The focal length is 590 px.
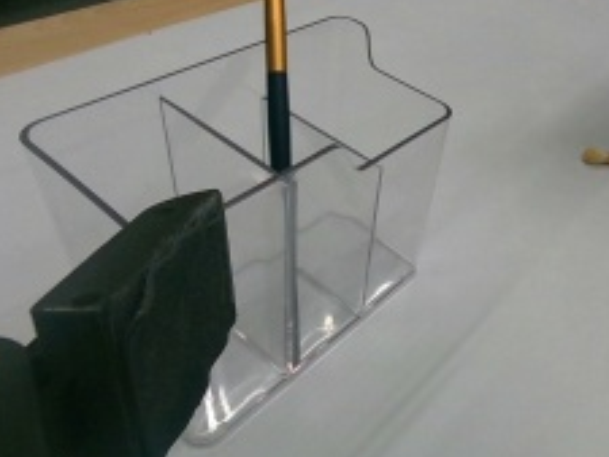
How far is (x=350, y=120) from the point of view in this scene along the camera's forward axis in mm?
254

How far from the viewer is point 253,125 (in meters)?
0.230

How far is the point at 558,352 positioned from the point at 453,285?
5.7 centimetres

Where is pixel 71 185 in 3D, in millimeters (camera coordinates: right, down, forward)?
(-56, -10, 157)

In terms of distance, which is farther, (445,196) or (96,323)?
(445,196)

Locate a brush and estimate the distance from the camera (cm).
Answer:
(277, 50), 21.1 cm

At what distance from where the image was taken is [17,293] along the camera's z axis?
0.870 ft

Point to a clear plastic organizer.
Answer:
[244,198]

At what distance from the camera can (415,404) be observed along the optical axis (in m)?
0.222

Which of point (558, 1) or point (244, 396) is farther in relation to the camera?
point (558, 1)

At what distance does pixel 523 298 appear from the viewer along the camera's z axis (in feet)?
0.856

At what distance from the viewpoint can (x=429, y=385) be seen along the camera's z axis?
228 millimetres

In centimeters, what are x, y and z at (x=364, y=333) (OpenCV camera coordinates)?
(2.6, 4.5, 24.8)

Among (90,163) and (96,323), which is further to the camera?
(90,163)

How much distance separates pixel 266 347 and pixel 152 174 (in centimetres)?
6.9

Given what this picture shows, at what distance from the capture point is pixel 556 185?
0.324 m

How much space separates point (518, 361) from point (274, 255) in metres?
0.124

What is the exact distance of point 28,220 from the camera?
298mm

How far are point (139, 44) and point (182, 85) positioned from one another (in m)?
0.246
